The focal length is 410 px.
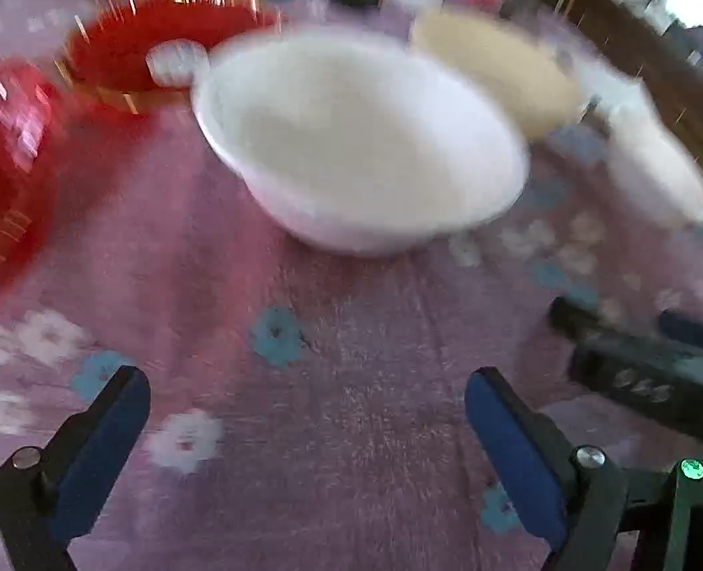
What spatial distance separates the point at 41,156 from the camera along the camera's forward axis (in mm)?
145

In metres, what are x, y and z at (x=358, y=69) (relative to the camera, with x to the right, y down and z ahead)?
(0.006, -0.124, 0.214)

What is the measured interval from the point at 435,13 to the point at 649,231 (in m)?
0.253

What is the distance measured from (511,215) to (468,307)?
8.1cm

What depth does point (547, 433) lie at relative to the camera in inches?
3.15

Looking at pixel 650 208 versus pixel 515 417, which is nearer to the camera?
pixel 515 417

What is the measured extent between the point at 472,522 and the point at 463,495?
12mm

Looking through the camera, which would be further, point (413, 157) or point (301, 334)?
point (413, 157)

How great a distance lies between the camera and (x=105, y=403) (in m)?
0.080

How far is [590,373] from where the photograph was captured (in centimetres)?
15.8

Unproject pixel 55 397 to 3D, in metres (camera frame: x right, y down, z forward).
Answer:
(-0.109, 0.045, 0.120)

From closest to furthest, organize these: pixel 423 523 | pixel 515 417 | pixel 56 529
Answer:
pixel 56 529 < pixel 515 417 < pixel 423 523

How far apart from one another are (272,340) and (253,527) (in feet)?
0.237

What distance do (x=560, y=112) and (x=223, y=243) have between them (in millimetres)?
232

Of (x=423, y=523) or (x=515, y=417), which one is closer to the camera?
(x=515, y=417)

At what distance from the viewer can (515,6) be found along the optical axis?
0.349 metres

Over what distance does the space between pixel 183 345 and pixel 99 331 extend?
3.5 centimetres

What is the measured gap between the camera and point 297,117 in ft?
0.672

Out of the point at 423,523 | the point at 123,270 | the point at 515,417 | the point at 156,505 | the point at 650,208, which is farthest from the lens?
the point at 650,208

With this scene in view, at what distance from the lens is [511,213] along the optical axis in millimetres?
237

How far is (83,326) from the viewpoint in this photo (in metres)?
0.137

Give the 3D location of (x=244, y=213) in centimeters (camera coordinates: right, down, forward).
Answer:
(-5.0, -3.4, 18.7)

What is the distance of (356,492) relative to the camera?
135 mm
